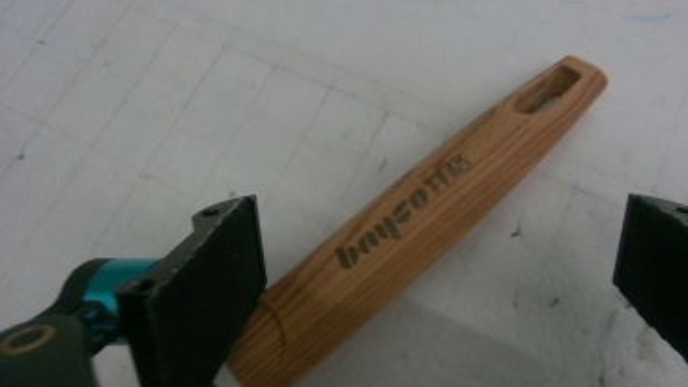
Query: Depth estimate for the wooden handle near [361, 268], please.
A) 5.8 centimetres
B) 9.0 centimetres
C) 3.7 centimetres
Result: B)
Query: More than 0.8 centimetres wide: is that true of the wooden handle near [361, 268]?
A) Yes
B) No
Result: A)
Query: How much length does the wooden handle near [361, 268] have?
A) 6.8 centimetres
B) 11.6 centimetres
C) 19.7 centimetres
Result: B)
